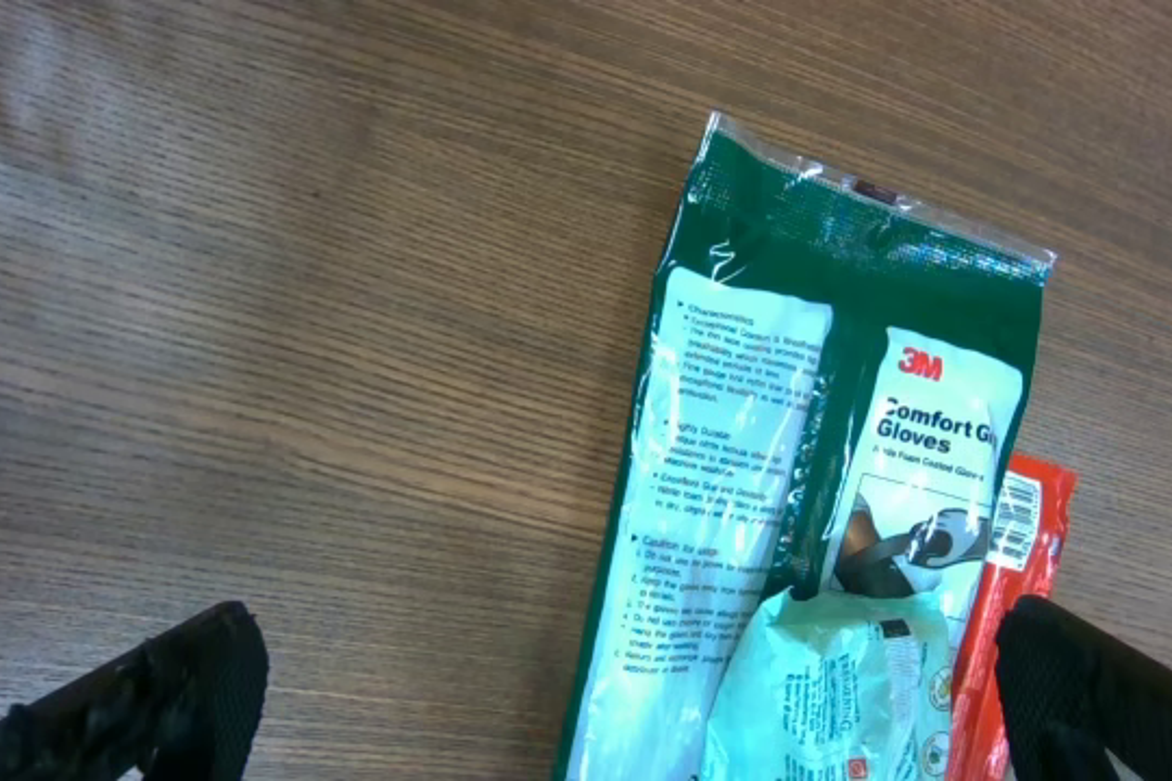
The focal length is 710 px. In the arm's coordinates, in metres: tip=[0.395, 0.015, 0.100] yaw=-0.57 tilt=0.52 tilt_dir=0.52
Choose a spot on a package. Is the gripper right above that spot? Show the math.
Package: at (821, 717)
Spot straight below the gripper: (532, 510)
Offset right in the picture ≈ 0.069 m
Offset up in the picture ≈ -0.048 m
Picture right, in the arm's axes = (cos(yaw), sin(yaw)) = (cos(-0.57), sin(-0.57)) = (0.842, -0.540)
Picture up, in the arm's axes = (-sin(yaw), cos(yaw)) = (0.540, 0.842)
Move = offset right × picture right + offset up × picture up = 0.069 × (0.842, -0.540) + (-0.048) × (0.540, 0.842) = (0.032, -0.078) m
New position = tip + move = (0.395, 0.015) + (0.032, -0.078) = (0.427, -0.063) m
Distance to move = √(0.032² + (-0.078)²) = 0.084 m
Lined up (within 0.02 m)? 0.084 ≥ 0.02, so no
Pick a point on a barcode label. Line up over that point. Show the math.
Barcode label: at (1018, 495)
Spot straight below the gripper: (532, 510)
Offset right in the picture ≈ 0.164 m
Offset up in the picture ≈ 0.000 m
Picture right, in the arm's axes = (cos(yaw), sin(yaw)) = (cos(-0.57), sin(-0.57)) = (0.842, -0.540)
Picture up, in the arm's axes = (-sin(yaw), cos(yaw)) = (0.540, 0.842)
Move = offset right × picture right + offset up × picture up = 0.164 × (0.842, -0.540) + 0.000 × (0.540, 0.842) = (0.138, -0.089) m
New position = tip + move = (0.395, 0.015) + (0.138, -0.089) = (0.533, -0.074) m
Distance to move = √(0.138² + (-0.089)²) = 0.164 m
Lined up already (within 0.02 m)? 0.164 ≥ 0.02, so no
